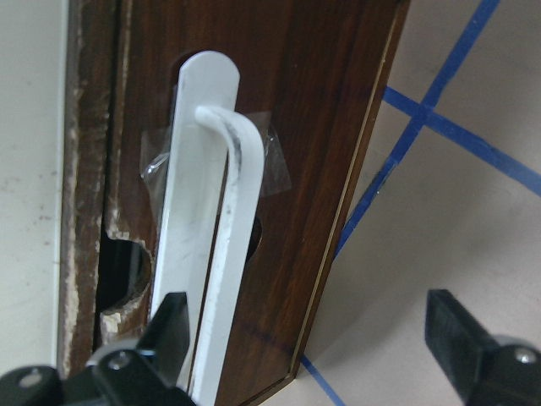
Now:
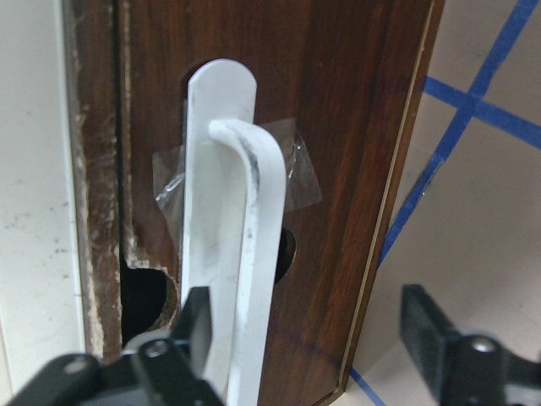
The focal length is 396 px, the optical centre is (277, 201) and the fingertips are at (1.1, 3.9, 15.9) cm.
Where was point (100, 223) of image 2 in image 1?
[86, 193]
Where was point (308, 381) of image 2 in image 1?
[262, 365]
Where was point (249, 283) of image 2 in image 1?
[225, 255]
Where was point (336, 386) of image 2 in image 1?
[287, 372]
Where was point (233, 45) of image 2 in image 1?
[221, 39]
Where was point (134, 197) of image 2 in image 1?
[121, 171]
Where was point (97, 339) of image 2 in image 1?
[72, 306]
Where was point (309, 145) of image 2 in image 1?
[281, 138]
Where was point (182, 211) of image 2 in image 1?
[164, 188]
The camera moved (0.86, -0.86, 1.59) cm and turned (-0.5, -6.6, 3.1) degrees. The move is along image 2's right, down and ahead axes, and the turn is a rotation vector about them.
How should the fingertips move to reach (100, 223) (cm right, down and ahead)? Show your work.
In image 1: (86, 193)
Lens distortion: small
With the camera's turn undone = (86, 193) rotated by (0.5, 6.6, -3.1) degrees = (139, 199)
Parallax in x = 139 - 100 = 39 px
Pixels from centre = 139 - 277 = -138 px
Depth = (focal length × move right - pixels from centre × move ahead) / parallax = (396 × 0.86 - (-138) × 1.59) / 39 = (340.56 - (-219.42)) / 39 = 559.98 / 39 = 14.4 cm
Right of the camera = (x - centre x) × depth / focal length = (100 - 277) × 14.4 / 396 = -6.4 cm
Down from the camera = (y - centre y) × depth / focal length = (223 - 201) × 14.4 / 396 = 0.8 cm
Offset = (right, down, depth) - fingertips = (-6.4, 0.8, 14.4) - (1.1, 3.9, 15.9) = (-7.5, -3.1, -1.5) cm
Is that point where the fingertips would close? no
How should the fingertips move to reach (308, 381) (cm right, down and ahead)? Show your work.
In image 1: (262, 365)
Lens distortion: small
With the camera's turn undone = (262, 365) rotated by (0.5, 6.6, -3.1) degrees = (316, 361)
Parallax in y = 361 - 381 = -20 px
Pixels from centre = 361 - 201 = 160 px
Depth = (focal length × move down - pixels from centre × move ahead) / parallax = (396 × (-0.86) - 160 × 1.59) / (-20) = (-340.56 - 254.4) / (-20) = -594.96 / (-20) = 29.7 cm
Right of the camera = (x - centre x) × depth / focal length = (308 - 277) × 29.7 / 396 = 2.3 cm
Down from the camera = (y - centre y) × depth / focal length = (381 - 201) × 29.7 / 396 = 13.5 cm
Offset = (right, down, depth) - fingertips = (2.3, 13.5, 29.7) - (1.1, 3.9, 15.9) = (1.2, 9.6, 13.8) cm
Is that point where the fingertips would close? no
